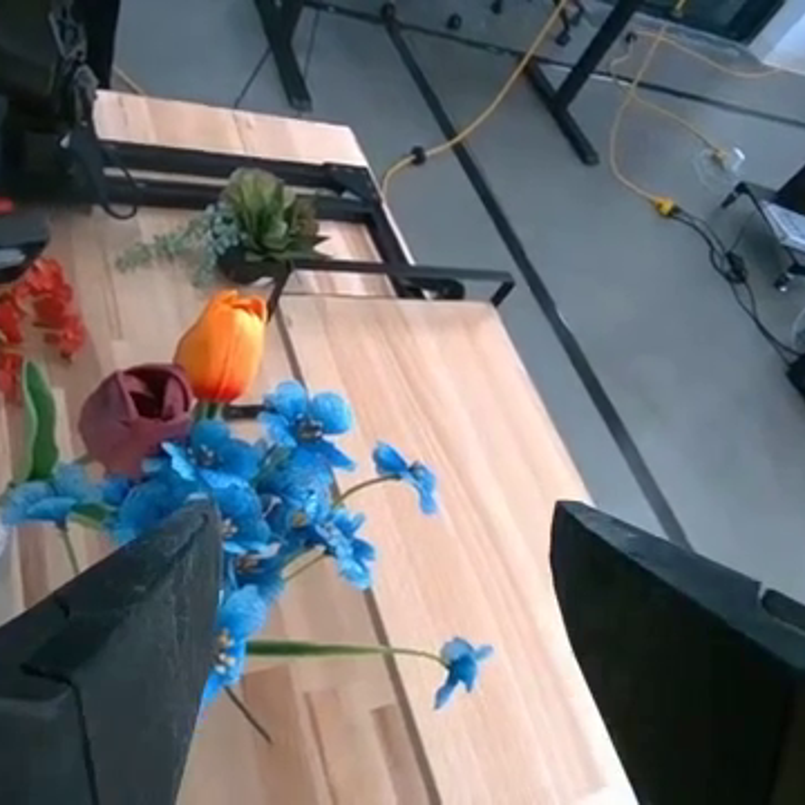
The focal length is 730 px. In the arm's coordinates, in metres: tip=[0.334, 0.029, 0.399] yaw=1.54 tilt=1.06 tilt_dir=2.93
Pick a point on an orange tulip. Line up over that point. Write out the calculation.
Orange tulip: at (229, 345)
Spot straight below the gripper: below the picture
Gap right in the picture ≈ -0.015 m
Gap up in the picture ≈ 0.129 m
Picture right, in the arm's axes = (cos(yaw), sin(yaw)) = (cos(1.54), sin(1.54)) = (0.031, 1.000)
Picture up, in the arm's axes = (-sin(yaw), cos(yaw)) = (-1.000, 0.031)
Move = gap right · picture right + gap up · picture up = -0.015 · (0.031, 1.000) + 0.129 · (-1.000, 0.031) = (-0.129, -0.011) m
Target = tip + move = (0.334, 0.029) + (-0.129, -0.011) = (0.205, 0.018) m
Length of the move = √((-0.129)² + (-0.011)²) = 0.129 m
Lined up before the move (within 0.02 m)? 0.129 ≥ 0.02, so no
